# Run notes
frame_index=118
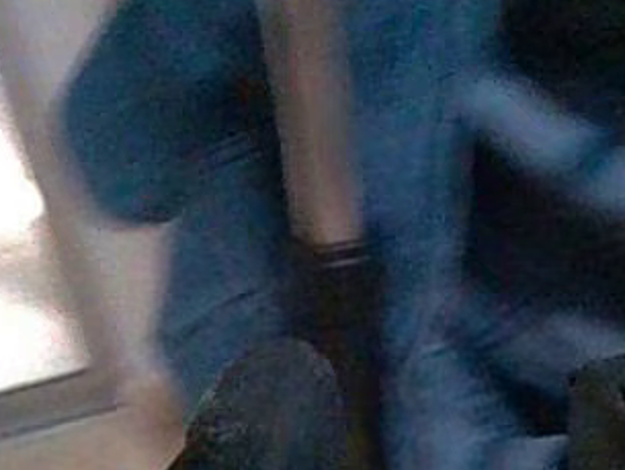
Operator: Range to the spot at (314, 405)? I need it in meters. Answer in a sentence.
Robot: From where the picture was taken, the spot at (314, 405) is about 0.085 m away.
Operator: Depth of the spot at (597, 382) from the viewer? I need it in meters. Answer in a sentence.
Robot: The spot at (597, 382) has a depth from the camera of 0.084 m.
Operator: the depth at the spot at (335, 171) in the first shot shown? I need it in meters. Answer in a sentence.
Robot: Looking through the camera, the spot at (335, 171) in the first shot shown is about 0.271 m away.
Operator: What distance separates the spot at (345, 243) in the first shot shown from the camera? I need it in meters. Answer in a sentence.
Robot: From the lens, the spot at (345, 243) in the first shot shown is about 0.283 m away.
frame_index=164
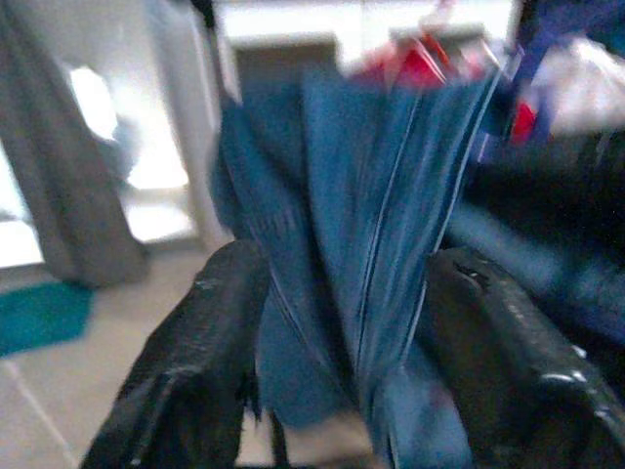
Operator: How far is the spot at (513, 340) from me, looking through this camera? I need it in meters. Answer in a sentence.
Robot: From the look of it, the spot at (513, 340) is 0.063 m from the camera.
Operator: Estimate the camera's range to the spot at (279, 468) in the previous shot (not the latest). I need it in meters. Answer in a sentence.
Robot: Relative to the camera, the spot at (279, 468) in the previous shot (not the latest) sits at a depth of 0.070 m.
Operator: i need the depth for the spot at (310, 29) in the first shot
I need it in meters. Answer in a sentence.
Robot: Along the camera's viewing axis, the spot at (310, 29) in the first shot is 0.250 m out.
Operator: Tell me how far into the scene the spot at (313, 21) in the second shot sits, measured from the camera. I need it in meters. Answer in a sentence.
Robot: The spot at (313, 21) in the second shot lies at roughly 0.851 m from the camera.
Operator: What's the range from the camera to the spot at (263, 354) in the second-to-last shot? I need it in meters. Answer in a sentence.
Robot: Seen from the camera, the spot at (263, 354) in the second-to-last shot lies at a depth of 0.098 m.
